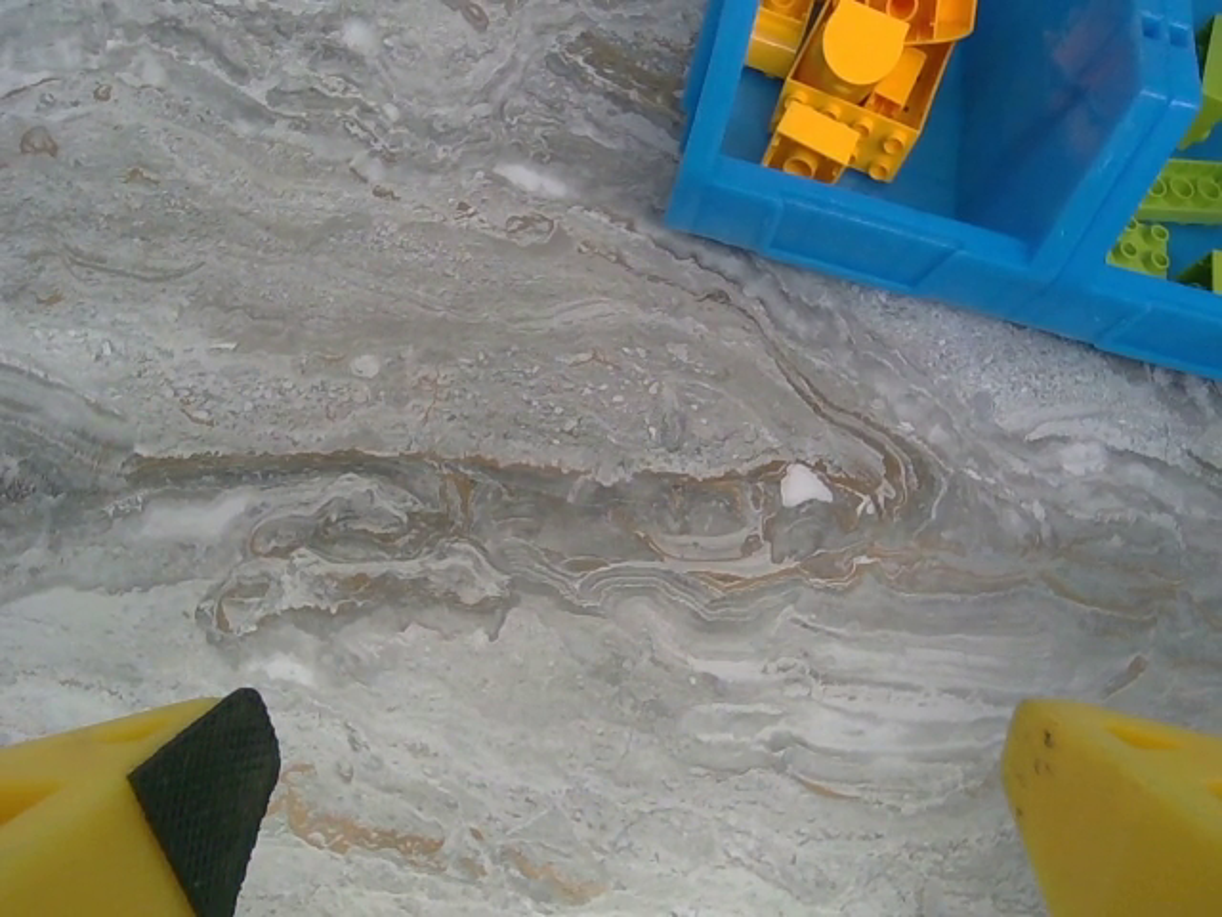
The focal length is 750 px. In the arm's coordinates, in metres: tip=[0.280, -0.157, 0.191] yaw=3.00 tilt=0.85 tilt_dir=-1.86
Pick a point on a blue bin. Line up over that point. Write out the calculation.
Blue bin: pixel (1072, 96)
Spot straight below the gripper: (545, 759)
Gap right in the picture ≈ 0.191 m
Gap up in the picture ≈ 0.238 m
Picture right, in the arm's axes = (cos(yaw), sin(yaw)) = (cos(3.00), sin(3.00)) = (-0.990, 0.141)
Picture up, in the arm's axes = (-sin(yaw), cos(yaw)) = (-0.141, -0.990)
Move = gap right · picture right + gap up · picture up = 0.191 · (-0.990, 0.141) + 0.238 · (-0.141, -0.990) = (-0.223, -0.209) m
New position = tip + move = (0.280, -0.157) + (-0.223, -0.209) = (0.057, -0.366) m
Distance to move = √((-0.223)² + (-0.209)²) = 0.306 m
Already lined up (within 0.02 m)? 0.306 ≥ 0.02, so no
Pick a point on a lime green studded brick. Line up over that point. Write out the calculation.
Lime green studded brick: pixel (1186, 195)
Spot straight below the gripper: (545, 759)
Gap right in the picture ≈ 0.313 m
Gap up in the picture ≈ 0.264 m
Picture right, in the arm's axes = (cos(yaw), sin(yaw)) = (cos(3.00), sin(3.00)) = (-0.990, 0.141)
Picture up, in the arm's axes = (-sin(yaw), cos(yaw)) = (-0.141, -0.990)
Move = gap right · picture right + gap up · picture up = 0.313 · (-0.990, 0.141) + 0.264 · (-0.141, -0.990) = (-0.347, -0.217) m
New position = tip + move = (0.280, -0.157) + (-0.347, -0.217) = (-0.067, -0.374) m
Distance to move = √((-0.347)² + (-0.217)²) = 0.409 m
Already lined up (within 0.02 m)? 0.409 ≥ 0.02, so no
